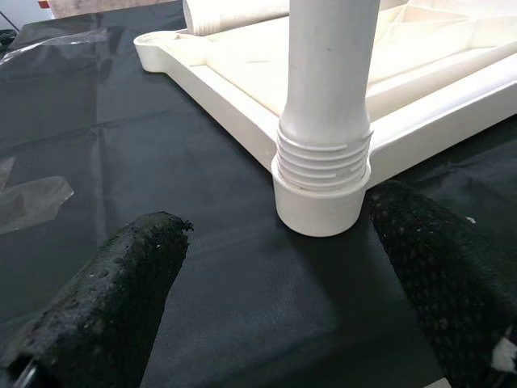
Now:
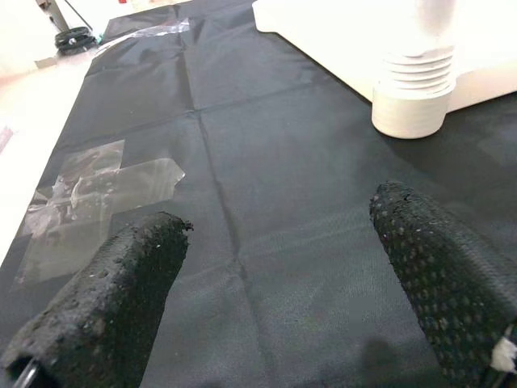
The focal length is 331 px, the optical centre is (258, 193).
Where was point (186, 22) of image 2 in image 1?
[105, 31]
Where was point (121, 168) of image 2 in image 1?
[5, 187]
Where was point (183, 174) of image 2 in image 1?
[72, 192]
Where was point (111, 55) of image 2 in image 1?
[17, 63]
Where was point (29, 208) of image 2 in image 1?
out of view
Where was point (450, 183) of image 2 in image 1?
hidden
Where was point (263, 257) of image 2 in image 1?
hidden
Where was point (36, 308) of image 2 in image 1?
out of view
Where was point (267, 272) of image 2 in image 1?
hidden
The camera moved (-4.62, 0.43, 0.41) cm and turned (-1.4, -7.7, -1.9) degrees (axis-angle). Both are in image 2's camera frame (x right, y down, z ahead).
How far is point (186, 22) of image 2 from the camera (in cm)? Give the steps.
In image 1: (105, 31)
Lens distortion: small
Corrected for the turn = (105, 31) rotated by (1.4, 7.7, 1.9) degrees = (160, 25)
Parallax in x = 160 - 186 = -26 px
Pixels from centre = 160 - 258 = -98 px
Depth = (focal length * move right - pixels from centre * move ahead) / parallax = (331 * (-4.62) - (-98) * 0.41) / (-26) = (-1529.22 - (-40.18)) / (-26) = -1489.04 / (-26) = 57.3 cm
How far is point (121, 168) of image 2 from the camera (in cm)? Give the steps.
In image 1: (5, 187)
Lens distortion: small
Corrected for the turn = (5, 187) rotated by (1.4, 7.7, 1.9) degrees = (69, 173)
Parallax in x = 69 - 121 = -52 px
Pixels from centre = 69 - 258 = -189 px
Depth = (focal length * move right - pixels from centre * move ahead) / parallax = (331 * (-4.62) - (-189) * 0.41) / (-52) = (-1529.22 - (-77.49)) / (-52) = -1451.73 / (-52) = 27.9 cm
